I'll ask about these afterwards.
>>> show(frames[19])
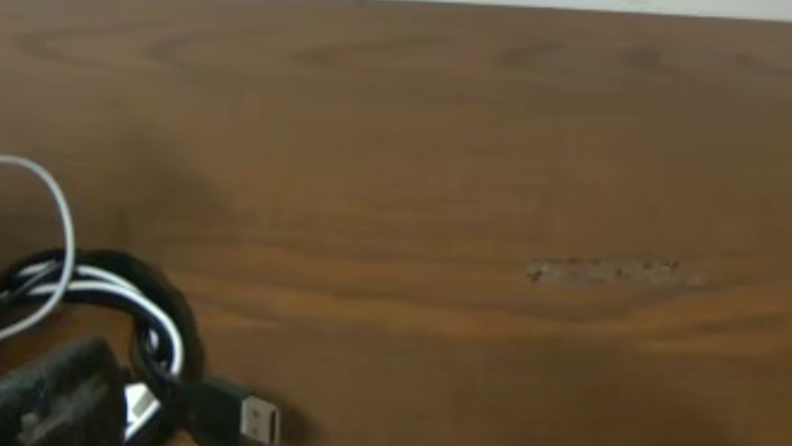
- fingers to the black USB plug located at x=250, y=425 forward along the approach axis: 11.8 cm
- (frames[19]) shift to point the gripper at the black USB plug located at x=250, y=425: 8.2 cm left, 11.9 cm down
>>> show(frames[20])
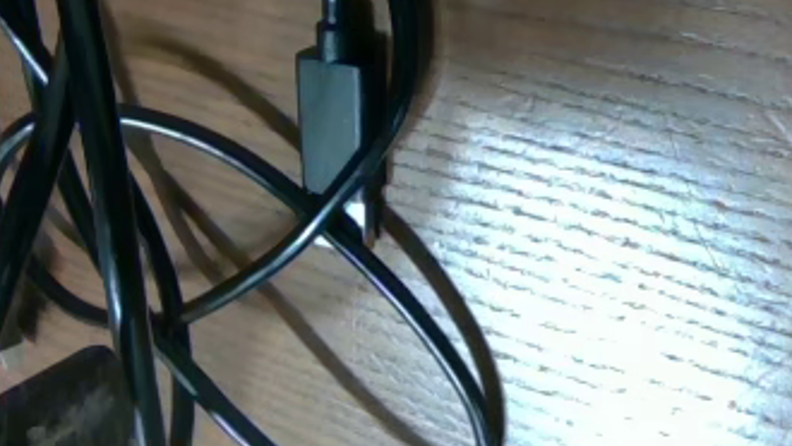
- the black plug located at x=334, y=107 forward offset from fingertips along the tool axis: 5.4 cm
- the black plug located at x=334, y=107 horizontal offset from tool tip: 2.9 cm left
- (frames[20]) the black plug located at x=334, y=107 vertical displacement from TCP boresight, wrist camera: 2.0 cm up
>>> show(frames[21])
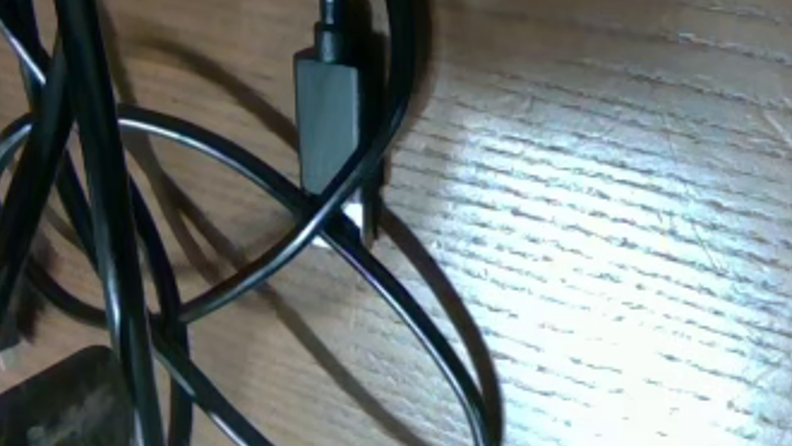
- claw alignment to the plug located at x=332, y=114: 2.9 cm left, 1.8 cm up
